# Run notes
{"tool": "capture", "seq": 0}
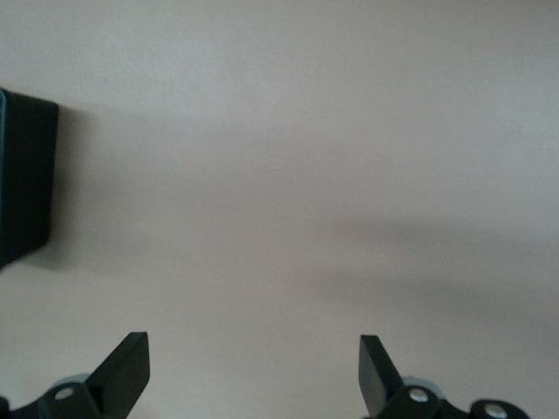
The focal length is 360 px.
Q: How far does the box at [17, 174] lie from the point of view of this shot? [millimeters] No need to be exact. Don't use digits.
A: Four hundred fifty millimetres
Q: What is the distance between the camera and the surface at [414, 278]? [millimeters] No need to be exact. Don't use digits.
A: Four hundred ninety-four millimetres
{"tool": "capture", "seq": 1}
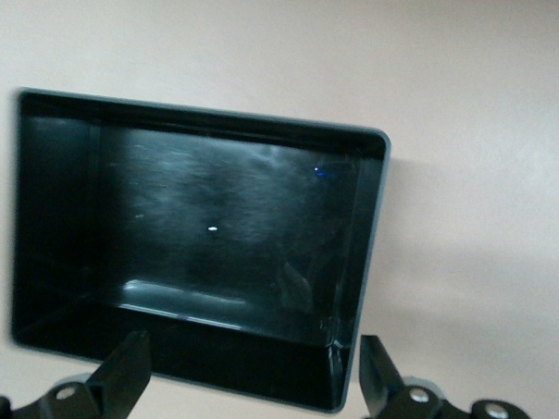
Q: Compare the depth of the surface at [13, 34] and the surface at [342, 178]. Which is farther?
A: The surface at [13, 34]
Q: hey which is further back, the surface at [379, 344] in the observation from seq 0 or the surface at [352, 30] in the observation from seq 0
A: The surface at [352, 30] in the observation from seq 0
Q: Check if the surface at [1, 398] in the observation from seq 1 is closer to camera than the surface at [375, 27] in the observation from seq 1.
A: Yes
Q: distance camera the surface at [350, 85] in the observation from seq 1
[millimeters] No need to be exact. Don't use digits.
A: Three hundred sixty-three millimetres
